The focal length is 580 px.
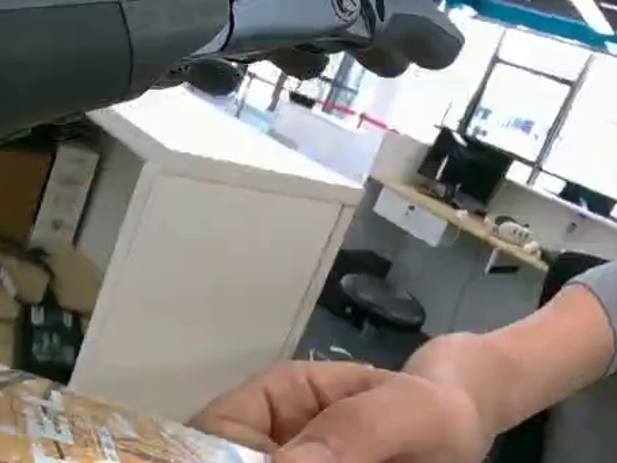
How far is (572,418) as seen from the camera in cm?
57.0

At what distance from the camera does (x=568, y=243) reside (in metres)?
2.629

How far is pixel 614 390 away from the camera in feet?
1.776

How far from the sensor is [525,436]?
2.009 feet

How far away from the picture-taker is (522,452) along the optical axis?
24.12 inches

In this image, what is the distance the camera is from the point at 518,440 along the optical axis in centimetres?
61.2
